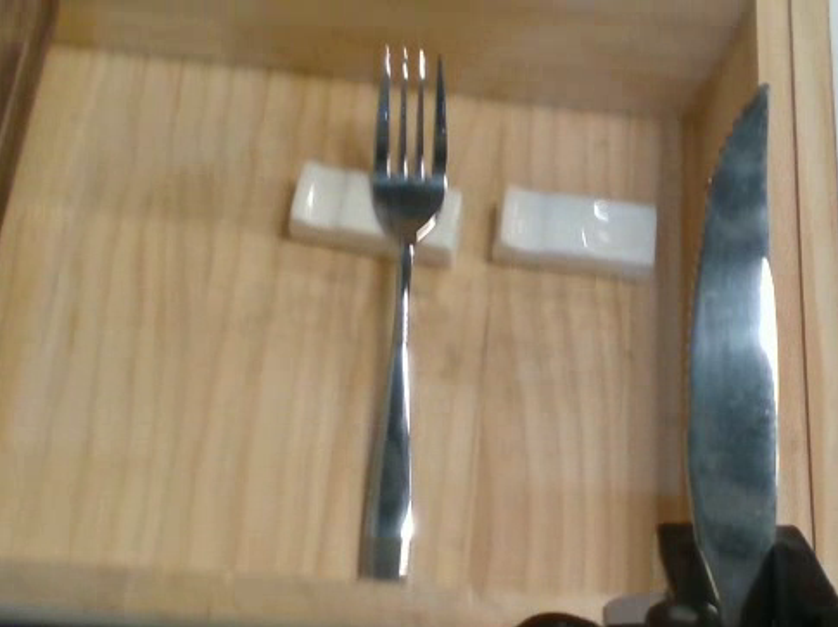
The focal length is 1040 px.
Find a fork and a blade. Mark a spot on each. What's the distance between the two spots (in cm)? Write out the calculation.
Fork: pixel (406, 192), depth ≈ 46.6 cm
Blade: pixel (733, 351), depth ≈ 17.0 cm
Difference in the image plane ≈ 12.6 cm
Depth difference = 46.6 - 17.0 = 29.6 cm
Straight-line distance = √(difference in the image plane² + depth difference²) = √(12.6² + 29.6²) = 32.2 cm
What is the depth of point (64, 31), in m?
0.493
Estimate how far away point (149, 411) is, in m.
0.443
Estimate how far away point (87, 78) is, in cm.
49.5
